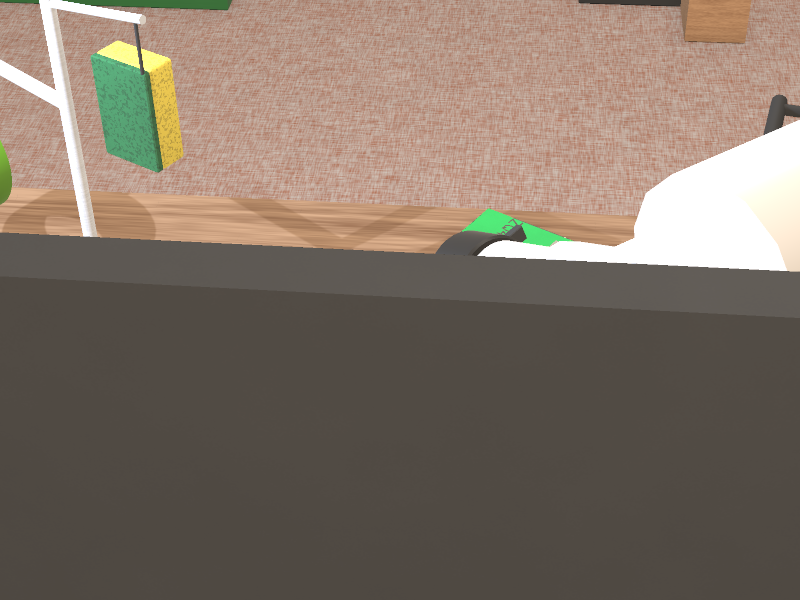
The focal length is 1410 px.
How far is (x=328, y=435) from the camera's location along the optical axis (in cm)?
40.4

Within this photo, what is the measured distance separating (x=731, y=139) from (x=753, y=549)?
244.1 centimetres

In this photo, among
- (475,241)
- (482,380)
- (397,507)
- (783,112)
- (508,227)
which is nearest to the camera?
(482,380)

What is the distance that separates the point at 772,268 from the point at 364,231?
0.925 meters

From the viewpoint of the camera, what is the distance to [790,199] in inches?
20.28

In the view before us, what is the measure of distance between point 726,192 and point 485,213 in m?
0.887

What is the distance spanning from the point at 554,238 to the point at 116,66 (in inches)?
19.65

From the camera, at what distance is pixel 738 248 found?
522mm

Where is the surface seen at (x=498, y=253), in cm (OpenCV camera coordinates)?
(5.4, -2.6, 77.8)

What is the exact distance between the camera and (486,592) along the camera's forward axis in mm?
438

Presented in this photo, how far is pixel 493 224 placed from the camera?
1386 mm

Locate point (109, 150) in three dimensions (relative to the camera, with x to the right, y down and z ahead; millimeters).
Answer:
(-226, -116, 1096)

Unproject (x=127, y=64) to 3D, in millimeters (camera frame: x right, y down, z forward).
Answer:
(-200, -173, 1035)

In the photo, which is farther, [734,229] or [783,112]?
[783,112]

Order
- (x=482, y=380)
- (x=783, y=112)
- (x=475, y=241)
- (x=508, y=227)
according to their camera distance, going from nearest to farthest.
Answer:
(x=482, y=380) → (x=475, y=241) → (x=783, y=112) → (x=508, y=227)

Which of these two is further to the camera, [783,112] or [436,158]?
[436,158]

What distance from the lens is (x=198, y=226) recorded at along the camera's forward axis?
1.428 m

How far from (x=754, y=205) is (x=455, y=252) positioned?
0.303m

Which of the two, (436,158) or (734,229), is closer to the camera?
(734,229)

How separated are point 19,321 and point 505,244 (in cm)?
43.1

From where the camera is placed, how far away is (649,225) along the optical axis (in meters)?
0.562

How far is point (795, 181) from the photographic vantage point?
52.0 centimetres

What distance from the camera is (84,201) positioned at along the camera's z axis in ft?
3.780
